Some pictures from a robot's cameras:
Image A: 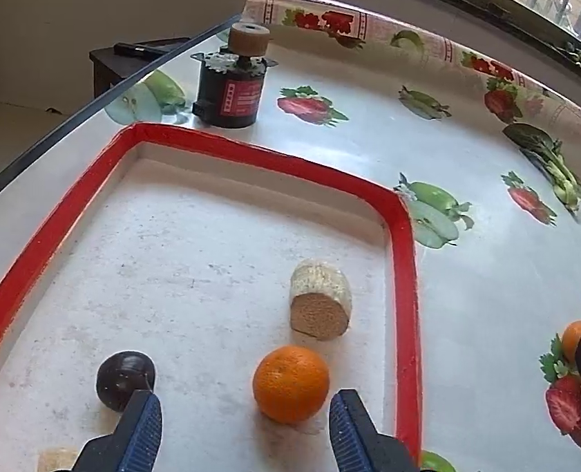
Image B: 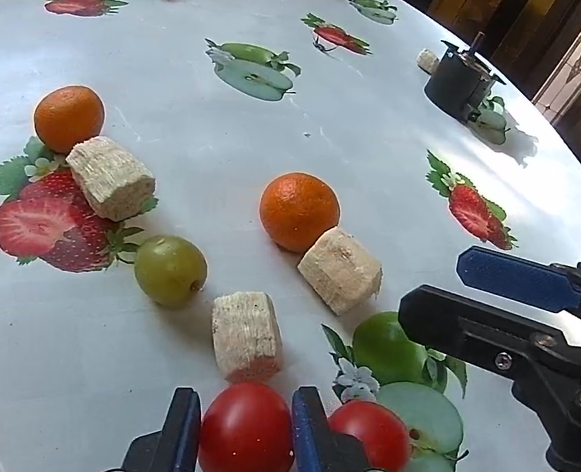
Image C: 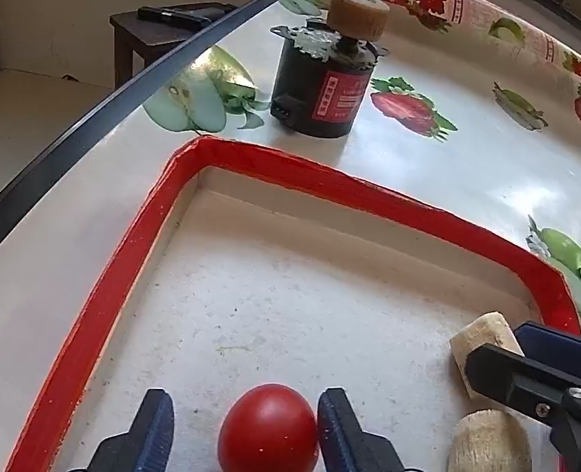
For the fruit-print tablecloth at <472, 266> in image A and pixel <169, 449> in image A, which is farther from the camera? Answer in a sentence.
Of the fruit-print tablecloth at <472, 266> in image A and pixel <169, 449> in image A, the camera is farther from the fruit-print tablecloth at <472, 266> in image A.
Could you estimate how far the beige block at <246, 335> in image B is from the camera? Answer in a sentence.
The beige block at <246, 335> in image B sits 136 mm from the camera.
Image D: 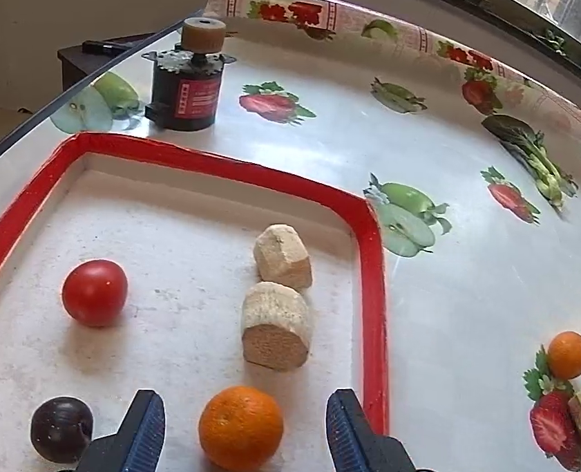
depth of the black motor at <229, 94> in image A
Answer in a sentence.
The black motor at <229, 94> in image A sits 349 mm from the camera.
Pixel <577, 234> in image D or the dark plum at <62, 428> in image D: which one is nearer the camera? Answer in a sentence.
Weighing pixel <577, 234> in image D against the dark plum at <62, 428> in image D for camera distance, the nearer is the dark plum at <62, 428> in image D.
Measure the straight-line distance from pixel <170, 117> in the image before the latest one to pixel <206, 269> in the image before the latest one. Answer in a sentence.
The distance separating pixel <170, 117> in the image before the latest one and pixel <206, 269> in the image before the latest one is roughly 94 mm.
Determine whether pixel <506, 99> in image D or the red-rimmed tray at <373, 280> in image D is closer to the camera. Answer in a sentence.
Between the red-rimmed tray at <373, 280> in image D and pixel <506, 99> in image D, the nearer to the camera turns out to be the red-rimmed tray at <373, 280> in image D.
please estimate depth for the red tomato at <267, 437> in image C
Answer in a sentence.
From where the picture was taken, the red tomato at <267, 437> in image C is about 107 mm away.
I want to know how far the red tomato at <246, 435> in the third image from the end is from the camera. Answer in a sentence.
The red tomato at <246, 435> in the third image from the end appears at a camera distance of 109 mm.
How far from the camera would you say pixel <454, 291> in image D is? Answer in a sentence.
The distance between the lens and pixel <454, 291> in image D is 285 mm.
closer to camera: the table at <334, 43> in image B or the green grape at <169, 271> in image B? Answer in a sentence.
The nearer to the camera, of the table at <334, 43> in image B and the green grape at <169, 271> in image B, is the green grape.
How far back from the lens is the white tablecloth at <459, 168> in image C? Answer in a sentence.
The camera depth at the white tablecloth at <459, 168> in image C is 287 mm.
